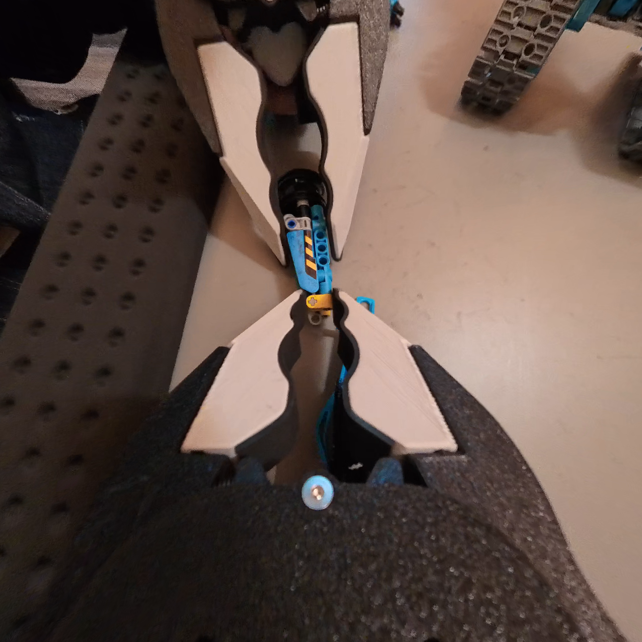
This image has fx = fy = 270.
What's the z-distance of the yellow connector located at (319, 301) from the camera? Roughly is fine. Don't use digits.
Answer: Fifteen centimetres
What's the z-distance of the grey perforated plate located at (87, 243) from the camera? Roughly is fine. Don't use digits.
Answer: Sixteen centimetres
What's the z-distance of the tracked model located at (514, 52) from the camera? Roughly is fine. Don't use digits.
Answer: Seventeen centimetres
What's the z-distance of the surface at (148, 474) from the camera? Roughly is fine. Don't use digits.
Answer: Six centimetres
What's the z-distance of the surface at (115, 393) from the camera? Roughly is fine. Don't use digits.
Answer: Fourteen centimetres
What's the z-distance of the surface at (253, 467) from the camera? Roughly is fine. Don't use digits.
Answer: Six centimetres
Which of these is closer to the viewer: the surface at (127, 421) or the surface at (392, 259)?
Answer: The surface at (127, 421)
